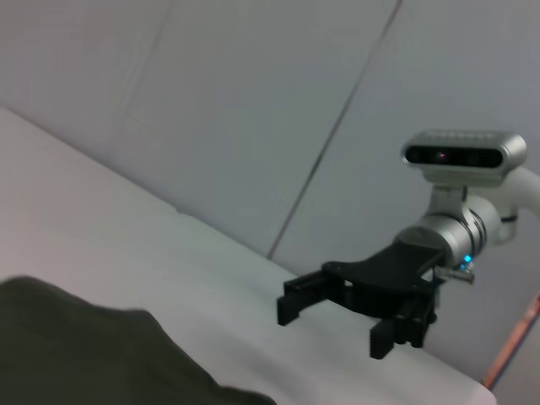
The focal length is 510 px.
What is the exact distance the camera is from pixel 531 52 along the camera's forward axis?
77.4 centimetres

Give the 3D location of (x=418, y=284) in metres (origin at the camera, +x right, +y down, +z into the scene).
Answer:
(0.117, 0.060, 0.390)

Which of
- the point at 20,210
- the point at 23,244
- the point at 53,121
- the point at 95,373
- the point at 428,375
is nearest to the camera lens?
the point at 95,373

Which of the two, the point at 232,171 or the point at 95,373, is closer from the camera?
the point at 95,373

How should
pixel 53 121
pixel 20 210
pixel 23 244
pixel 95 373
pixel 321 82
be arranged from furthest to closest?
1. pixel 53 121
2. pixel 321 82
3. pixel 20 210
4. pixel 23 244
5. pixel 95 373

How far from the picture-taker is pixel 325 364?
22.85 inches

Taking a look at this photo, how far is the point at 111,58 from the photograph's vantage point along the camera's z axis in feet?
3.240

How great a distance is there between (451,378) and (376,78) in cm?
47.2

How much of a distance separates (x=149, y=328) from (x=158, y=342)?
16 mm

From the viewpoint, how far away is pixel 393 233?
2.763 ft

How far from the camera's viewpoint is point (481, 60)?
0.794 m

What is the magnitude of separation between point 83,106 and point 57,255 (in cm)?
54.7

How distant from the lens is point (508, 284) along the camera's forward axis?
0.789 meters

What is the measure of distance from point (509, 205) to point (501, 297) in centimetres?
29.8

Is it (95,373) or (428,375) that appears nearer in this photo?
(95,373)

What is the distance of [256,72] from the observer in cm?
90.1

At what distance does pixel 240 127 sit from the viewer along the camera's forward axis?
914 millimetres

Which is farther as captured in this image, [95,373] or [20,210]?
[20,210]

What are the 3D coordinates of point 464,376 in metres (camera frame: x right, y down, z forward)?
(0.297, 0.254, 0.771)

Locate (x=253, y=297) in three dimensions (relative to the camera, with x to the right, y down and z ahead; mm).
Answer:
(-14, 122, 683)

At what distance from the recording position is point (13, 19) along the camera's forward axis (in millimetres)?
1051

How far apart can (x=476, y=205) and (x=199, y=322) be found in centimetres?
30.7

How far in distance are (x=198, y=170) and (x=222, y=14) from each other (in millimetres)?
280
